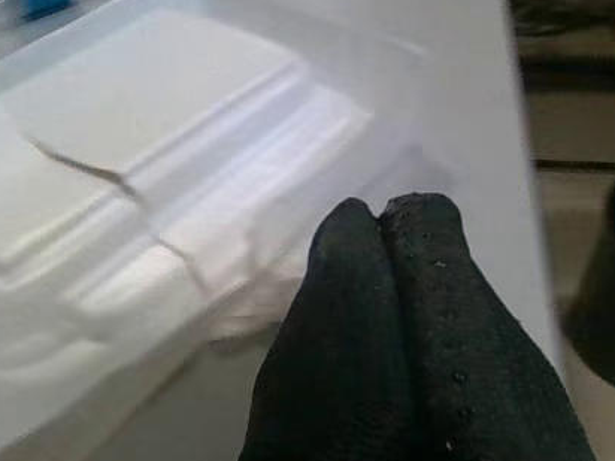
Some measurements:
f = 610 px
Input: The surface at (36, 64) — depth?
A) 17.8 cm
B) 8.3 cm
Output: A
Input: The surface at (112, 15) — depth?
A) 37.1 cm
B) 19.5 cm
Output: B
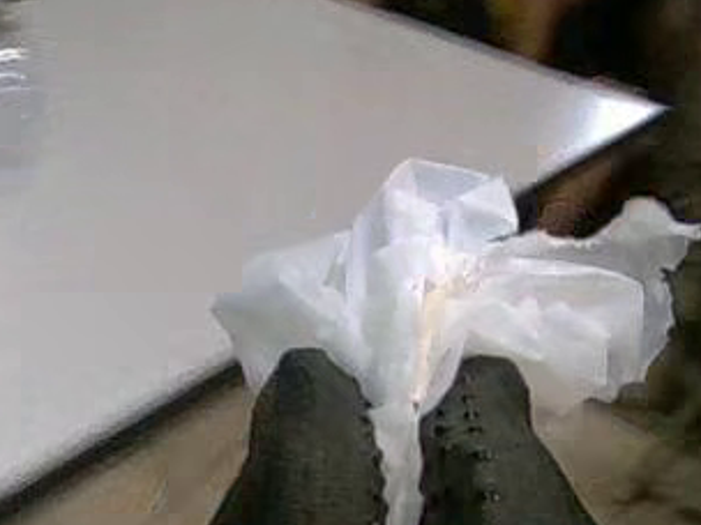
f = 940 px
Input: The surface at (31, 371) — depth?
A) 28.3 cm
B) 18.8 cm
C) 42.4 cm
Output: A
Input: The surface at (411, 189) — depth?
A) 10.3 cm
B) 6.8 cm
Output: A
